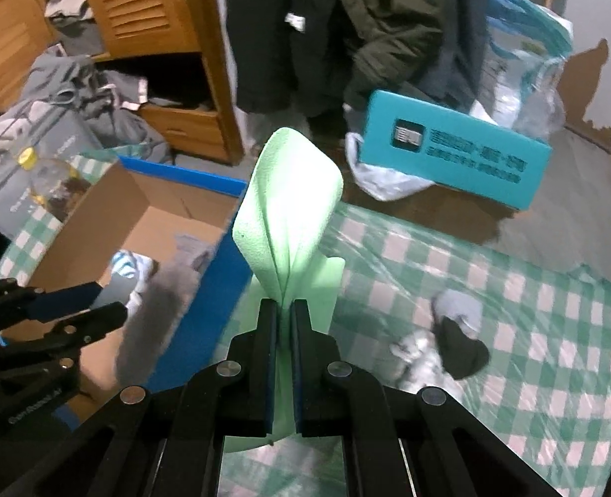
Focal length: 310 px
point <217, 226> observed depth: 417 mm
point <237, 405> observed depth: 70 mm
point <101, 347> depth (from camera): 329 mm
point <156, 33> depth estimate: 578 mm
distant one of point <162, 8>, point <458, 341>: point <162, 8>
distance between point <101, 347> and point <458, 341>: 432 mm
